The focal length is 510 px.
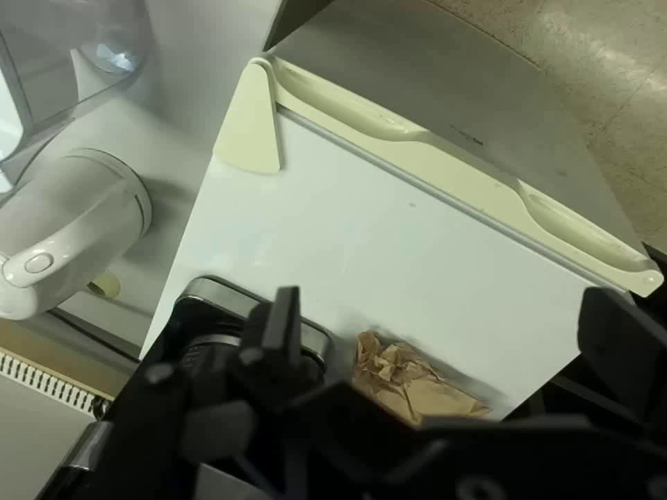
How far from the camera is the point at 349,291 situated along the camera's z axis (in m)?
0.60

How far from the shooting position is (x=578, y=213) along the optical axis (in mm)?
514

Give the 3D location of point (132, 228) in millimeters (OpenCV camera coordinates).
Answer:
(-279, -30, 714)

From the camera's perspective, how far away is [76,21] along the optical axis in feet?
1.70

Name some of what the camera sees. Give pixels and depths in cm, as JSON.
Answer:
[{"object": "machine", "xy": [225, 295], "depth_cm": 62.0}]

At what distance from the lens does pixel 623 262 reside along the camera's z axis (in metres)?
0.51

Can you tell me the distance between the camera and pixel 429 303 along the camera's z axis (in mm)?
585

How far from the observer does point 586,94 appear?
116.8 cm

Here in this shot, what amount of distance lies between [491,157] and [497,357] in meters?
0.24

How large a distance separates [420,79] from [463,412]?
41.9 cm

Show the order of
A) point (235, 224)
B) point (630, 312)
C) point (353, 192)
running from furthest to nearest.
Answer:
point (235, 224) → point (353, 192) → point (630, 312)

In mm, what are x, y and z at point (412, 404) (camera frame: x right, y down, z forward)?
(90, 176, 578)

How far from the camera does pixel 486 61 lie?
37.78 inches

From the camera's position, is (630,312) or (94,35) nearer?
(630,312)

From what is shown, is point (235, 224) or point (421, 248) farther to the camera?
point (235, 224)

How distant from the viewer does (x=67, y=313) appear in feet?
3.09

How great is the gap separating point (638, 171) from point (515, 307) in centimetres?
90.2

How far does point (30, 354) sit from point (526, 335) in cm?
75.7
